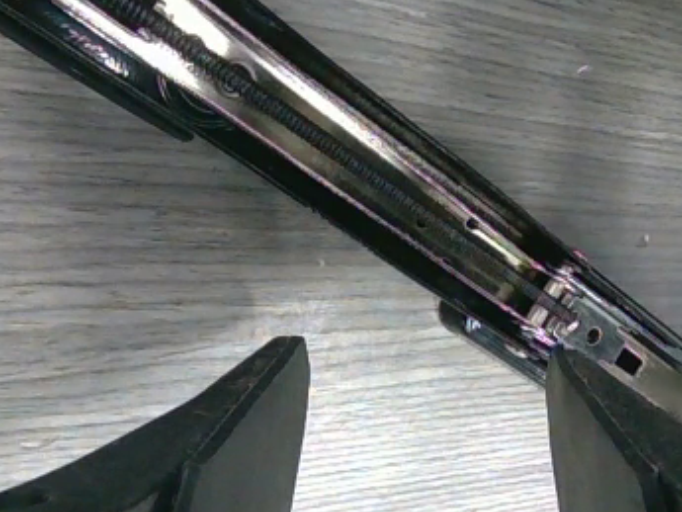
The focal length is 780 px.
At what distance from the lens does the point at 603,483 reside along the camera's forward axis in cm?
10.3

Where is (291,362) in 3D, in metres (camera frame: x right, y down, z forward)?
(-0.009, 0.020, 0.147)

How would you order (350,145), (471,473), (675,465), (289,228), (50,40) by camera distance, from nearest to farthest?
1. (675,465)
2. (50,40)
3. (350,145)
4. (289,228)
5. (471,473)

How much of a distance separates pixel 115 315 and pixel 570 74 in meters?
0.11

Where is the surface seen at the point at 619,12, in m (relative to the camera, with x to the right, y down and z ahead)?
(0.067, -0.058, 0.180)

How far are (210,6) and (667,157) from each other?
0.13 meters

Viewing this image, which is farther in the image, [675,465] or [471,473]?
[471,473]

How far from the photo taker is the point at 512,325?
163mm

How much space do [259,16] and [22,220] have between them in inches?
2.14

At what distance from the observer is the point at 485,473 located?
8.10 inches

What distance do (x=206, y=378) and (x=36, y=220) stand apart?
4.6 cm

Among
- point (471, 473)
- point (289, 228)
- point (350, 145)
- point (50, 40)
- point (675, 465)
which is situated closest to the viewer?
point (675, 465)

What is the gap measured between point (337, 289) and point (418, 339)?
0.03 m

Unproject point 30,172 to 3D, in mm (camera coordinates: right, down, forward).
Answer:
(-52, -14, 139)

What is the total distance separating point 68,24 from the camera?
114mm

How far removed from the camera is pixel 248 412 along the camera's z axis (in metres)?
0.11

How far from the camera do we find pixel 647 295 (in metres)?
0.21

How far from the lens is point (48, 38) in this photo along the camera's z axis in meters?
0.11

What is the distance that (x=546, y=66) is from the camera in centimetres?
17.6

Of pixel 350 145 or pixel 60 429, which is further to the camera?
pixel 350 145

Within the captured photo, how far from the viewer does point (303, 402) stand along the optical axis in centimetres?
16.3

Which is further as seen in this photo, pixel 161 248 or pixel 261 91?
pixel 161 248

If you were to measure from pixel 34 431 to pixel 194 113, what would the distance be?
0.05 meters
